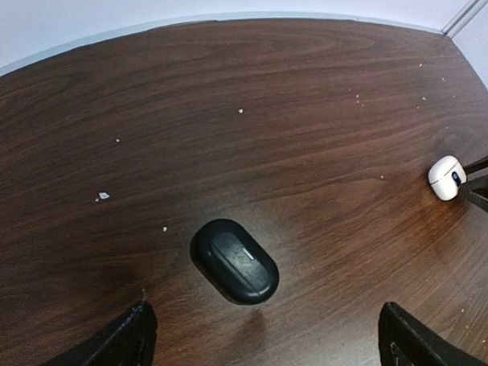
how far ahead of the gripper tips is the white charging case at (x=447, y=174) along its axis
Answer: Around 18.1 cm to go.
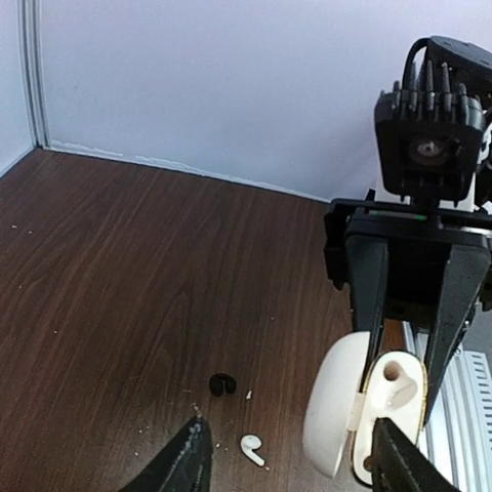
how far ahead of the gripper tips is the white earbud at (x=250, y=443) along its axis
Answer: Around 12.3 cm to go.
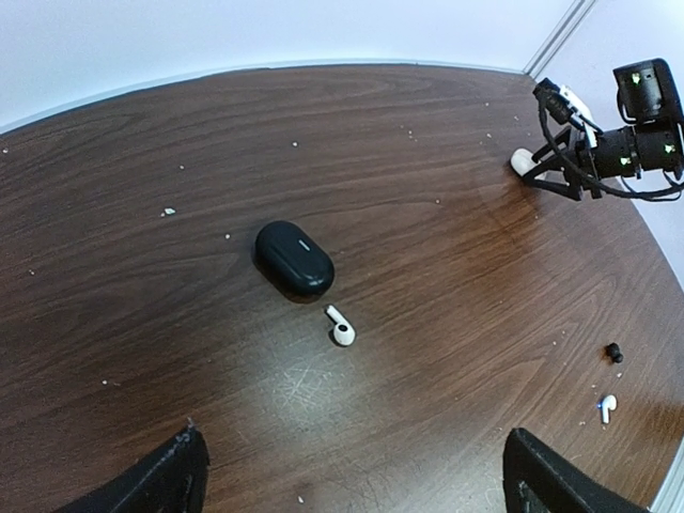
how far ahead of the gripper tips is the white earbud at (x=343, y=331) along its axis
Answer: Around 15.3 cm to go.
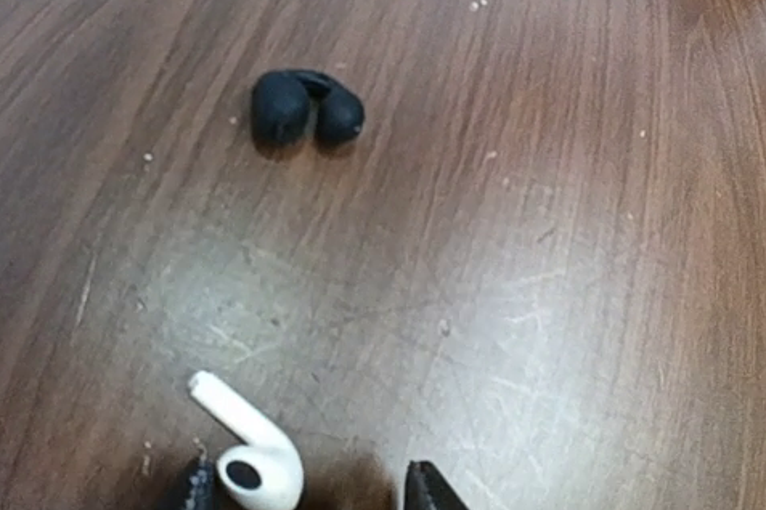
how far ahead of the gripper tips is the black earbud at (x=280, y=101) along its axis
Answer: Around 5.5 cm to go.
